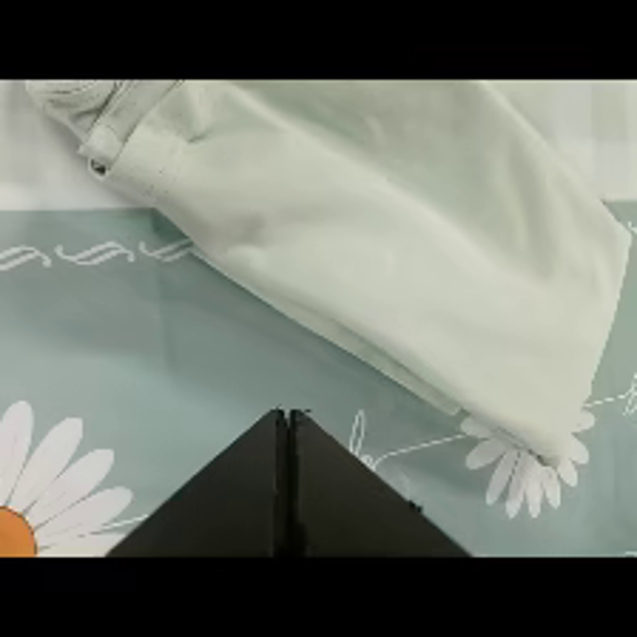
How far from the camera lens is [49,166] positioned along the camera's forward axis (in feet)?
0.901

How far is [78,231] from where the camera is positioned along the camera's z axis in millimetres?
281

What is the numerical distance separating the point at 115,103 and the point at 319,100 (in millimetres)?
101

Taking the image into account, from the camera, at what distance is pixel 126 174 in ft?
0.953

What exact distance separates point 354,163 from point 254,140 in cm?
5.4

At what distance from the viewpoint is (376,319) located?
1.073ft

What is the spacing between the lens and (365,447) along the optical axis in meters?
0.355

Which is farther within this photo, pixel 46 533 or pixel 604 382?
pixel 604 382

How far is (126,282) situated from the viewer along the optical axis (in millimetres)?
291

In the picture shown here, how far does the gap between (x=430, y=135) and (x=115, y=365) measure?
20.3cm

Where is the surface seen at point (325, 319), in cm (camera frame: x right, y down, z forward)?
(1.4, -0.5, 33.6)

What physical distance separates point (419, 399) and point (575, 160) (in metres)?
0.198

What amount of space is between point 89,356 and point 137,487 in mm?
60

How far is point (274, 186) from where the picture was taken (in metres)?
0.310

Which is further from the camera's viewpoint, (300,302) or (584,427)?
(584,427)

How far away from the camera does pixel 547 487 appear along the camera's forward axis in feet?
1.410

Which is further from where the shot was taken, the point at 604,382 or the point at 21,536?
the point at 604,382

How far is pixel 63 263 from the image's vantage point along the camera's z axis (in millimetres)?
278

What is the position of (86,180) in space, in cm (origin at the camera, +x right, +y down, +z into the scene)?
(-8.7, -6.2, 28.2)

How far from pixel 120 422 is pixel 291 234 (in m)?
0.112

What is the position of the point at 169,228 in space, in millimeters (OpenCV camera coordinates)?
(-56, -44, 301)
